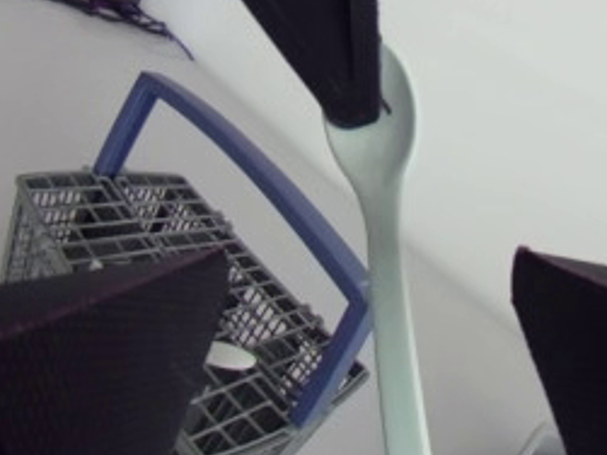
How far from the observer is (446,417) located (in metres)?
0.538

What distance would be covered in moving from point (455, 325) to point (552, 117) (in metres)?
0.320

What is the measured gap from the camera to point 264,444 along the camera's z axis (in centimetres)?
26.5

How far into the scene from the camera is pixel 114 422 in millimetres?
74

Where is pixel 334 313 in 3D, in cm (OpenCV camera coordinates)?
(3.3, 9.6, 60.9)

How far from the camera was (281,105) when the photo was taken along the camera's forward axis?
961 millimetres

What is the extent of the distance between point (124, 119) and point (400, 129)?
10.49 inches

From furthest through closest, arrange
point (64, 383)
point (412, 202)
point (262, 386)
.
point (412, 202) > point (262, 386) > point (64, 383)

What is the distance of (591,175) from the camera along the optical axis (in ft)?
2.258

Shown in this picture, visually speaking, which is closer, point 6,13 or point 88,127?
point 88,127

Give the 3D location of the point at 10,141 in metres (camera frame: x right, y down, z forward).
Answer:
(-0.324, -0.078, 0.540)

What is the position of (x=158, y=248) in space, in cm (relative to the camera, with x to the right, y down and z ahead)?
(-9.3, 1.5, 34.7)

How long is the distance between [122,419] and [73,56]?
0.833 meters

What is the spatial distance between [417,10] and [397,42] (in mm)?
59

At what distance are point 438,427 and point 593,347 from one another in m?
0.493

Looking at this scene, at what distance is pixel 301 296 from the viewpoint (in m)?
0.606

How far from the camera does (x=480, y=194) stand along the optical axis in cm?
78.5

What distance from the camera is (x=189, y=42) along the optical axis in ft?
3.516

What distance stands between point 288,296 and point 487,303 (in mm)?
516

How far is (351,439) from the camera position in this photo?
0.458 metres

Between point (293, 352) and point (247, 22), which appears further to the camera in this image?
point (247, 22)

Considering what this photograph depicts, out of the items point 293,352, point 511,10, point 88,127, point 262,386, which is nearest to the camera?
point 262,386

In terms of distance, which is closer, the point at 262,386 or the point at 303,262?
the point at 262,386
